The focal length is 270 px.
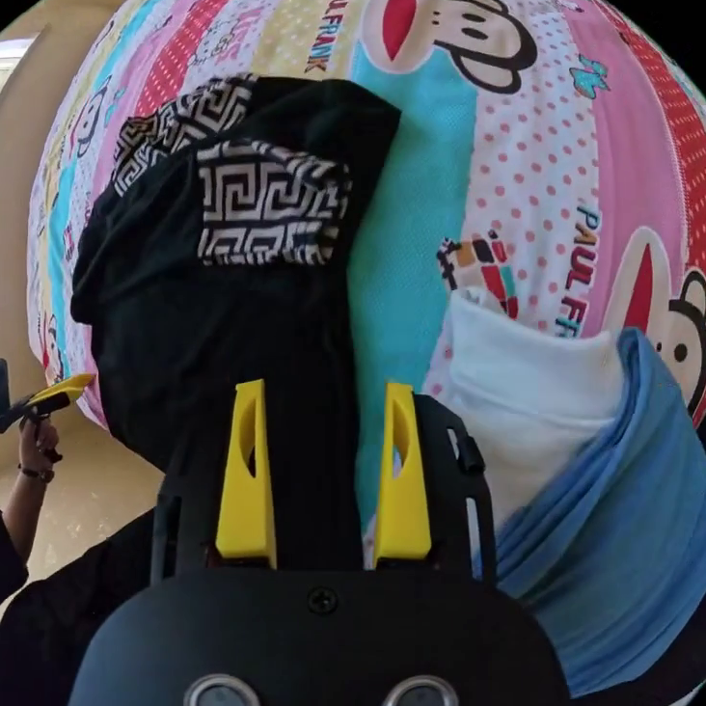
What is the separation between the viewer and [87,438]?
98.6 cm

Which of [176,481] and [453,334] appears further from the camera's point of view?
[453,334]

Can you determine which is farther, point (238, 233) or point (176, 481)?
point (238, 233)

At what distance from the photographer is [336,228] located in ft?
0.54

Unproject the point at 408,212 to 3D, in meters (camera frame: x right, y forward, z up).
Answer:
(0.039, 0.173, 0.097)

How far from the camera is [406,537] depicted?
2.24 inches

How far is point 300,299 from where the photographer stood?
18.2cm

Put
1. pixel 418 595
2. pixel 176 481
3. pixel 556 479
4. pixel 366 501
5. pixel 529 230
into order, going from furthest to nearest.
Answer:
pixel 366 501 > pixel 529 230 > pixel 556 479 > pixel 176 481 > pixel 418 595

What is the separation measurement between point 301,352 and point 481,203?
0.17 meters

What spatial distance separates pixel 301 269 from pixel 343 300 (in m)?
0.04

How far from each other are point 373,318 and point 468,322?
6.6 centimetres

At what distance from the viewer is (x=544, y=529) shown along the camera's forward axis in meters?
0.10

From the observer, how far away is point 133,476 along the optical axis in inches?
35.13

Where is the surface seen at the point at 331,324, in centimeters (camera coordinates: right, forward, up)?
(-1.5, 18.5, 2.0)

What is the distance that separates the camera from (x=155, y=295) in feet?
0.73

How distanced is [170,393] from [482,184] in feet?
1.13

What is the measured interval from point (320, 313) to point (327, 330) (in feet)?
0.04

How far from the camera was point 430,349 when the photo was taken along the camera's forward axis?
0.605 ft

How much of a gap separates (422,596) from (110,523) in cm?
133.4

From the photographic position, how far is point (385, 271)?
18.1cm

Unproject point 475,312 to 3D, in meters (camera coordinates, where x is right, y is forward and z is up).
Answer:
(0.067, 0.139, 0.024)

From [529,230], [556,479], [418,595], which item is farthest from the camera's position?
[529,230]

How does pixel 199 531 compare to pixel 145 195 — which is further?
pixel 145 195
